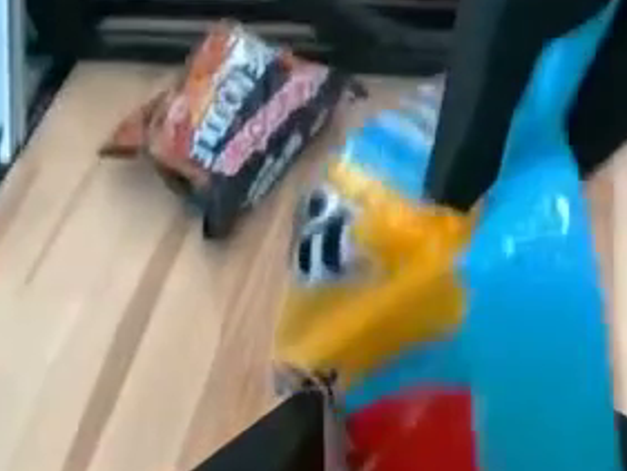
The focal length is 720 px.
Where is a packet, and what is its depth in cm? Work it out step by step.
Position in the image: (222, 130)
Opposite edges: (170, 186), (286, 50)
Size in pixels = sqrt((286 - 170)**2 + (186 - 50)**2) = 179 px
Physical size ~ 11.3 cm
Distance = focal length * physical size / size in pixels = 720 * 11.3 / 179 = 45.5 cm
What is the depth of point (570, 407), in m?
0.070
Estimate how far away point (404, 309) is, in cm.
9.0
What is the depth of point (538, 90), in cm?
7.7
